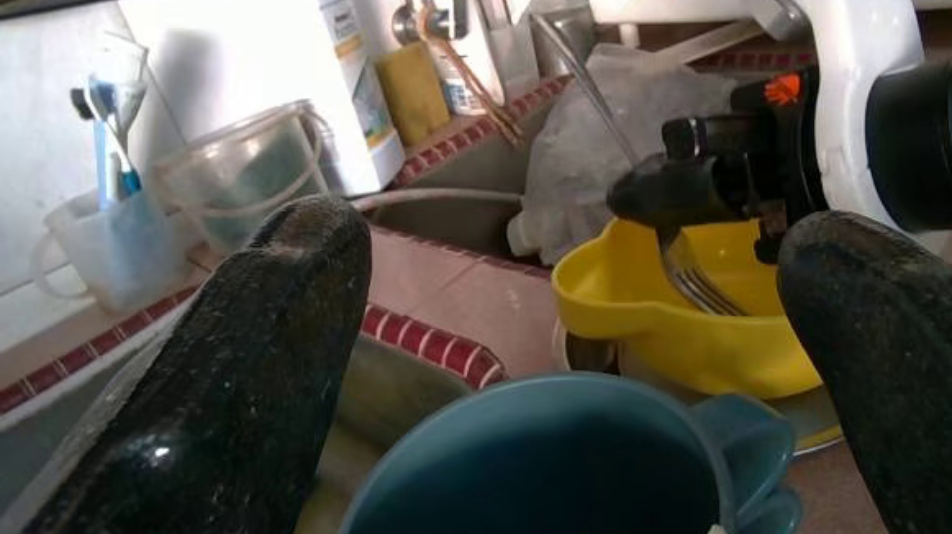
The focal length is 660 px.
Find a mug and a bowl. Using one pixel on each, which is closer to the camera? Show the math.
Mug: pixel (566, 475), depth ≈ 18.3 cm
Bowl: pixel (602, 282), depth ≈ 26.3 cm
Comparison: 18.3 < 26.3
Closer to the camera: mug
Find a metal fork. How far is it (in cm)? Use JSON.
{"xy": [682, 267], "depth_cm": 26.2}
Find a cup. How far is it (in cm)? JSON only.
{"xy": [122, 249], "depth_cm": 45.3}
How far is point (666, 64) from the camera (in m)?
0.642
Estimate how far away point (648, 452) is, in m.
0.166
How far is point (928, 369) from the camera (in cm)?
6.8
